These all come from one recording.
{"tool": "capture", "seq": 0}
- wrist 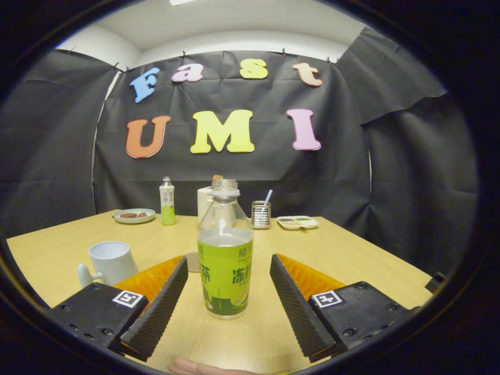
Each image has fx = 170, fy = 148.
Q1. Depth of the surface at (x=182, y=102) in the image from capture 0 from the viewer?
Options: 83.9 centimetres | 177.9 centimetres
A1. 83.9 centimetres

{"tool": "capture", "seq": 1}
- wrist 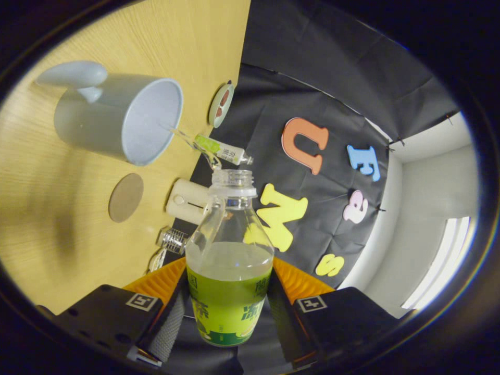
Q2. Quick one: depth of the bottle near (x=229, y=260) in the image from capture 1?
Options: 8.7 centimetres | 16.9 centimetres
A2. 8.7 centimetres

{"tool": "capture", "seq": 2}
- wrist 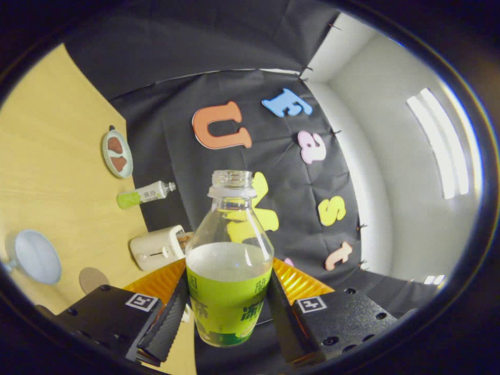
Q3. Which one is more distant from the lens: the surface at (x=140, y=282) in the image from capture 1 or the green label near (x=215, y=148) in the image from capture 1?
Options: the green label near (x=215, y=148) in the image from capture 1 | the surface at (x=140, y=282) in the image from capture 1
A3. the green label near (x=215, y=148) in the image from capture 1

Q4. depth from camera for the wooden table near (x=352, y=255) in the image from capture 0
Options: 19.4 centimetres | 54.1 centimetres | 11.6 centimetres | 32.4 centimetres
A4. 32.4 centimetres

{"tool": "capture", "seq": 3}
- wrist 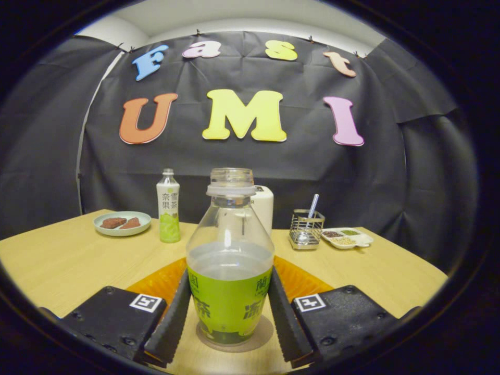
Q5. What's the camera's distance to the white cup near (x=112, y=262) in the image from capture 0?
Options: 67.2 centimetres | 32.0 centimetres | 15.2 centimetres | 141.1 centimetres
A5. 15.2 centimetres

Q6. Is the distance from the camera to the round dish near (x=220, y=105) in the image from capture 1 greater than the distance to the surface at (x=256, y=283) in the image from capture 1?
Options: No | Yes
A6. Yes

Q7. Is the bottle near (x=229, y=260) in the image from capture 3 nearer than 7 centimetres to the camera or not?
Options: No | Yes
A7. No

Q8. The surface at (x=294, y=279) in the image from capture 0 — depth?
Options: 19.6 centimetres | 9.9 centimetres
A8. 9.9 centimetres

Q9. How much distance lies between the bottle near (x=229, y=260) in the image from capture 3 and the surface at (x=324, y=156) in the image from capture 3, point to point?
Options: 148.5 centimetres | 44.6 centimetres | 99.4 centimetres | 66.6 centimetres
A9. 66.6 centimetres

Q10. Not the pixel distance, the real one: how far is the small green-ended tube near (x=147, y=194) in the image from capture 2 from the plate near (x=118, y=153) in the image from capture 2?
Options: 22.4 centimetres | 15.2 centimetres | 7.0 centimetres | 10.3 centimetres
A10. 22.4 centimetres

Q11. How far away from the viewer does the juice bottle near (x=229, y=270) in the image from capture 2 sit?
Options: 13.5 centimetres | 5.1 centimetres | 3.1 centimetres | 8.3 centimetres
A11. 8.3 centimetres

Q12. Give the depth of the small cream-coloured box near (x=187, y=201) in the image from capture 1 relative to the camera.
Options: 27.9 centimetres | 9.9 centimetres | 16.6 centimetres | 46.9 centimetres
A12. 46.9 centimetres

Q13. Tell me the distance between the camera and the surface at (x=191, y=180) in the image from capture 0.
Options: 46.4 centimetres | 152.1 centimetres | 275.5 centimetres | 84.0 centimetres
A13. 84.0 centimetres

